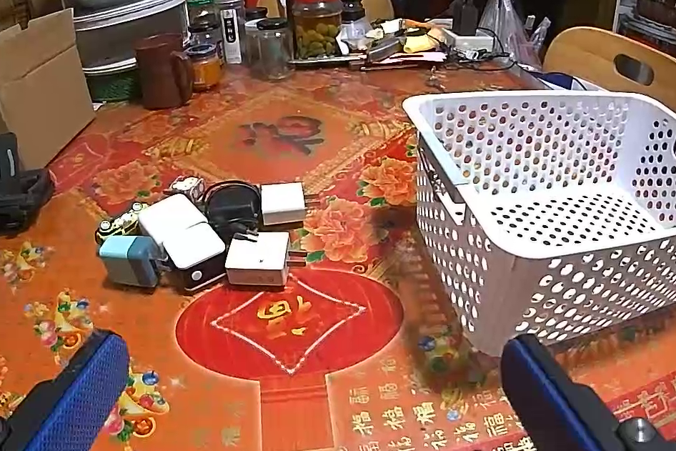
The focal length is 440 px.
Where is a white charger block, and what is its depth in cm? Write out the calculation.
Position in the image: (253, 261)
Opposite edges: (226, 257), (287, 259)
Size in the image = √((287 − 226)² + (259 − 257)²) = 61 px
True size ≈ 5.1 cm
Depth = focal length × true size ÷ size in the image = 440 × 5.1 ÷ 61 = 36.8 cm
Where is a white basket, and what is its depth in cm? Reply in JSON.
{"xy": [562, 216], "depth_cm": 39.7}
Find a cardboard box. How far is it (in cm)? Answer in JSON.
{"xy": [23, 80], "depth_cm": 49.1}
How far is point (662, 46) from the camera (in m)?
1.622
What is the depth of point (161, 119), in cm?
66.6
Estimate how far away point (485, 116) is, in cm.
37.9
